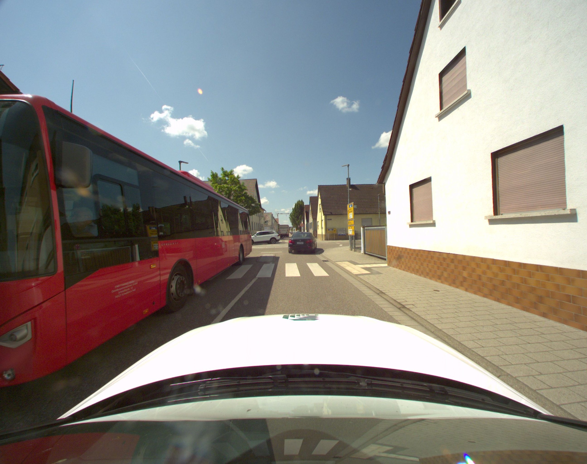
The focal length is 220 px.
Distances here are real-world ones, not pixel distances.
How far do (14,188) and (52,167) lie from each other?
39 centimetres

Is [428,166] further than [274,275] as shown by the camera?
No

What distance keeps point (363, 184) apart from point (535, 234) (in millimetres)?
34980

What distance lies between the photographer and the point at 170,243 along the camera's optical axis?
13.7 ft

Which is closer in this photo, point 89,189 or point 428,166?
point 89,189

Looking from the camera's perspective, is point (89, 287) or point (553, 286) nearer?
point (89, 287)

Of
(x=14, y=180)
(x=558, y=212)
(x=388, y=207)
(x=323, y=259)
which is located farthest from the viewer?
(x=323, y=259)

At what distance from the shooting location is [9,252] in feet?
6.65

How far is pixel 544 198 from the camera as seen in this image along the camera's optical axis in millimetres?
3468

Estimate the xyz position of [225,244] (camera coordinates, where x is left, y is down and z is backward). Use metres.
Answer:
(2.57, 0.50, -7.88)

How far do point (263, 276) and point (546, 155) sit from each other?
22.9 ft

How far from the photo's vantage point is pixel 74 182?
2.26 metres

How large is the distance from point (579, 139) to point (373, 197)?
110ft

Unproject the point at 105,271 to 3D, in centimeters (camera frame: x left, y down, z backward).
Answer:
(232, 48, -265)

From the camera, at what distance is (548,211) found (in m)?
3.29

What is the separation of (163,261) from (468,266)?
6.24 metres

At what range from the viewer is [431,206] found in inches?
241

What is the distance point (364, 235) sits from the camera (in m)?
13.3

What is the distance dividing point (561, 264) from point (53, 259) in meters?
6.34

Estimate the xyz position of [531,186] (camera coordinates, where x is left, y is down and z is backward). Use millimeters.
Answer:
(-3884, -726, -3643)

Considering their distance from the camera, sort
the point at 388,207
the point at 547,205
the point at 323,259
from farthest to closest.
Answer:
the point at 323,259, the point at 388,207, the point at 547,205

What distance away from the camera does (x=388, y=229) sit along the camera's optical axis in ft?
28.6

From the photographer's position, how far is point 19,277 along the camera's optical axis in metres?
1.93
